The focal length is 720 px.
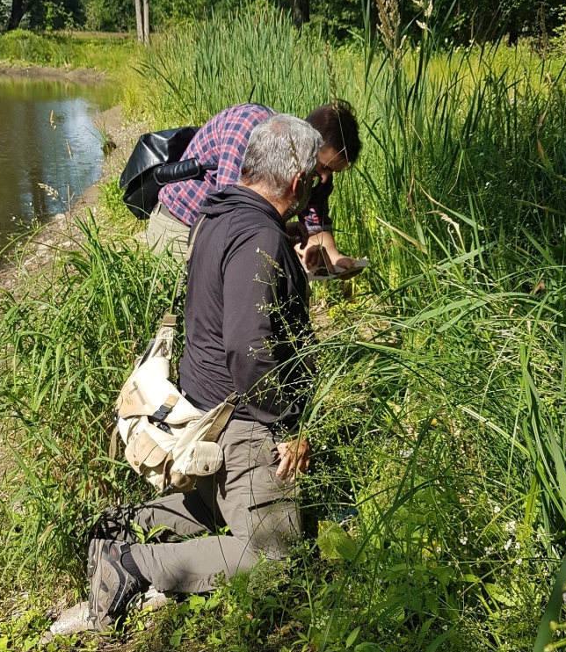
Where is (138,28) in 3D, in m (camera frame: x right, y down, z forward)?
(-5.74, -11.81, 28.06)

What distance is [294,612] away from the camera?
2180 millimetres

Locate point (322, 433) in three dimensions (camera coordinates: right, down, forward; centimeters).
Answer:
(12, 32, 213)

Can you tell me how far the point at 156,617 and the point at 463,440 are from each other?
1238mm

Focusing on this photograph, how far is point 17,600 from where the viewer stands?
257 cm

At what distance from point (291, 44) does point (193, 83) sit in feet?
4.00

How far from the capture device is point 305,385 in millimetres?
2378

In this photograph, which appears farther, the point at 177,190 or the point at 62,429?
the point at 177,190

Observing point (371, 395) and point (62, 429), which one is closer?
point (371, 395)

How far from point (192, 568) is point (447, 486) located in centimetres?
109

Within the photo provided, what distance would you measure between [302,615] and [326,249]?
1.57 meters

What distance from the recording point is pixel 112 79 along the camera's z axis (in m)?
20.9

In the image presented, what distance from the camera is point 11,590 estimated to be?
2618 millimetres

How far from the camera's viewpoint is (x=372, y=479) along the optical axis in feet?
6.69

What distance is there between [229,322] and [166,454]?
0.46m

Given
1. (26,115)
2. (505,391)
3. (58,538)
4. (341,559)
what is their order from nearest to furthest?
(505,391) < (341,559) < (58,538) < (26,115)

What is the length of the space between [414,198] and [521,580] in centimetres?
166

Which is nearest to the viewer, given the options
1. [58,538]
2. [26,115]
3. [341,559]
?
[341,559]

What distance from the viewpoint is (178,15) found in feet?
38.9

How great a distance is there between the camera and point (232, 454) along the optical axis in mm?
2415

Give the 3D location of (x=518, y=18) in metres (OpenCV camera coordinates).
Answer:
(1.44, -1.89, 4.37)

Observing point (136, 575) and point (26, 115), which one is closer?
point (136, 575)

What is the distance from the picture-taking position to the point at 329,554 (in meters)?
2.04
